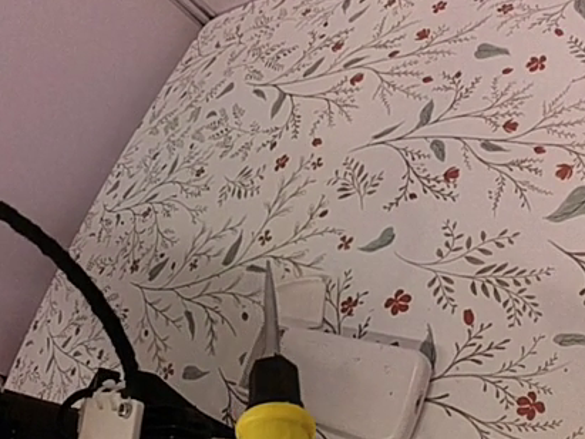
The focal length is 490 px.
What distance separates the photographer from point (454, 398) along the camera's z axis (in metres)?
0.233

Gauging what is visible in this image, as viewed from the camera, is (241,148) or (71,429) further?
(241,148)

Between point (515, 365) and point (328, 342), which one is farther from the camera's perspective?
point (328, 342)

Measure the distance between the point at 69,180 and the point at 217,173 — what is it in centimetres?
35.4

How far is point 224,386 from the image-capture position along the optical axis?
340 millimetres

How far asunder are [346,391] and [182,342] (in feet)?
0.614

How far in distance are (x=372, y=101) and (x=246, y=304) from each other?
0.198m

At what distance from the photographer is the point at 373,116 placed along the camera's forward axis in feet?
1.294

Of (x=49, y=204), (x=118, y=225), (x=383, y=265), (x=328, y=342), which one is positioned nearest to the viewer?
(x=328, y=342)

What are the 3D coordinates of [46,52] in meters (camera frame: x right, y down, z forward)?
(-0.390, -0.275, 0.681)

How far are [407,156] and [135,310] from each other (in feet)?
1.004

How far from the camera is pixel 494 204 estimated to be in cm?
27.9

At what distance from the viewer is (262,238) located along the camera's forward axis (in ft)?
1.313

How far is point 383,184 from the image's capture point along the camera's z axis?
347mm

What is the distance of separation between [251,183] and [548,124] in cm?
26.9

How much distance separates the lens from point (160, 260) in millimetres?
490

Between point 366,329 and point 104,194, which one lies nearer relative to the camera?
point 366,329

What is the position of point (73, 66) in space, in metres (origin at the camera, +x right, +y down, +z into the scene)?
(-0.355, -0.256, 0.716)

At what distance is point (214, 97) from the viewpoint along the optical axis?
0.615 metres

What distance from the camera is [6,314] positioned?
2.158 feet

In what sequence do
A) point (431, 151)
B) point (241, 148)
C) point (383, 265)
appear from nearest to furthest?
point (383, 265) → point (431, 151) → point (241, 148)

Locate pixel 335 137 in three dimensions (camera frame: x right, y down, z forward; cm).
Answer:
(3.6, -7.0, 41.1)

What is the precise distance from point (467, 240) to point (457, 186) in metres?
0.042
